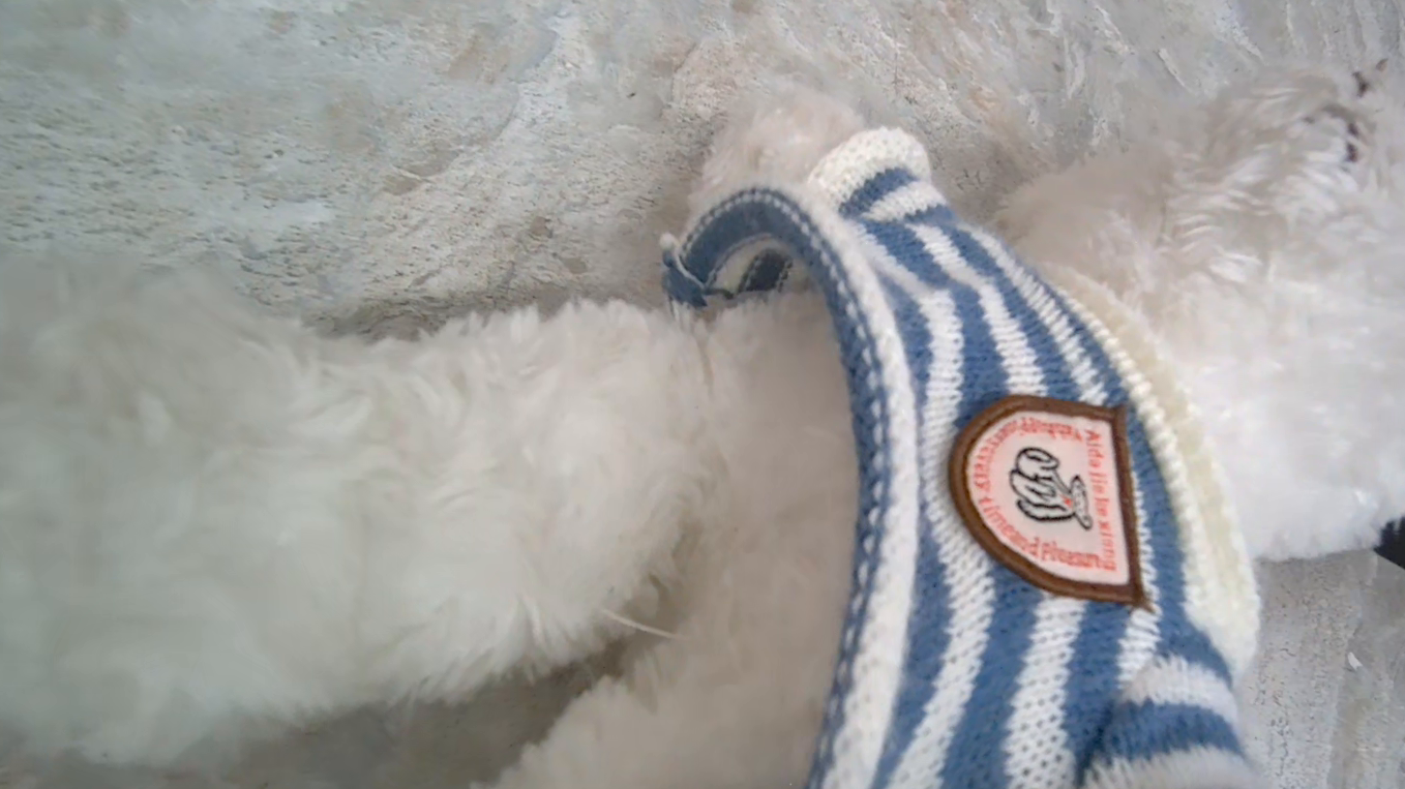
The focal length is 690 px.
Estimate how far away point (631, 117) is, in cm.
21.2
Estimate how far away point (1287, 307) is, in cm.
14.9
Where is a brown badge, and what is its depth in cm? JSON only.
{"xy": [1041, 484], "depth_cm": 11.6}
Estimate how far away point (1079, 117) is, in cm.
30.0
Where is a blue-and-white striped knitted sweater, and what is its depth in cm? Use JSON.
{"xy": [1034, 782], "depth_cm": 10.3}
